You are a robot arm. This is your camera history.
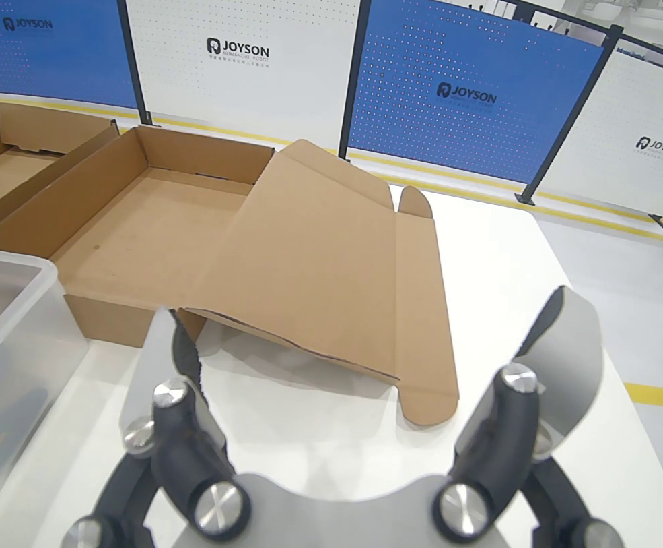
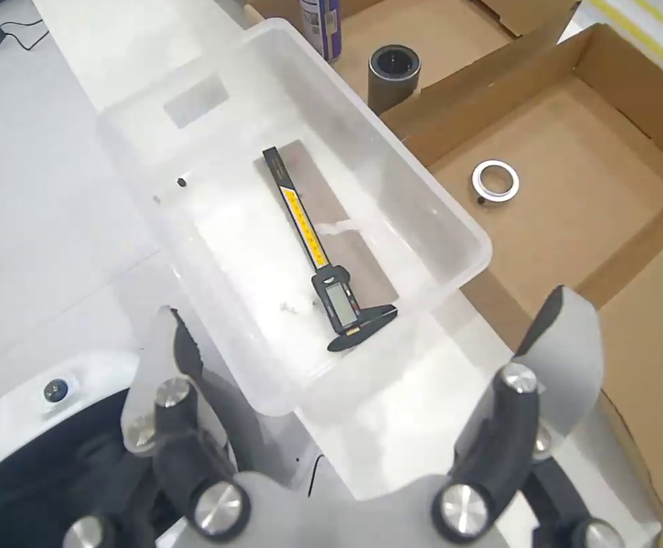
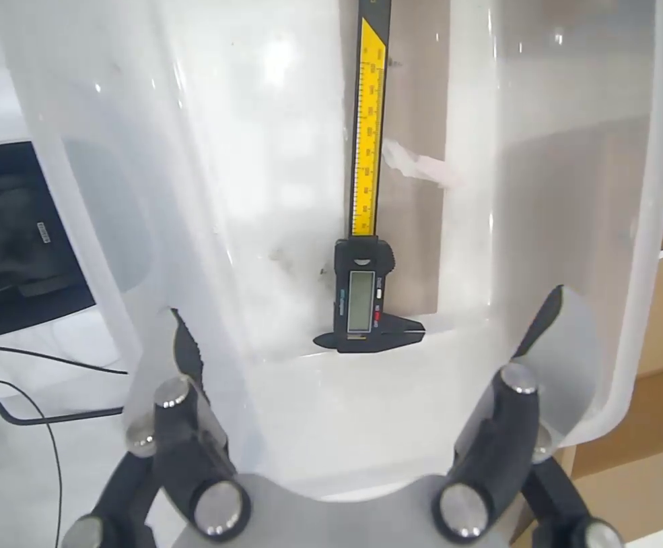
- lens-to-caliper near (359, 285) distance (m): 0.188
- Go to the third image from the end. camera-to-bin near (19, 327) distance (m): 0.210
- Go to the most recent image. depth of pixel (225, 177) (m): 0.183
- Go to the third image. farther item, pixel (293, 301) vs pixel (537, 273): pixel (293, 301)
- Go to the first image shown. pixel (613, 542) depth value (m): 0.053
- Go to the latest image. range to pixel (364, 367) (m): 0.225
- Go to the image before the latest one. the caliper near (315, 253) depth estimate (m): 0.321
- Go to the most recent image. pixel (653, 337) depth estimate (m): 0.233
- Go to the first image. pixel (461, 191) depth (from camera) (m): 2.369
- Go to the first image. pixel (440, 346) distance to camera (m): 0.338
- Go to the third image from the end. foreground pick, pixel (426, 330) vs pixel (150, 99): pixel (426, 330)
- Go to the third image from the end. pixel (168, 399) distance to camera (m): 0.079
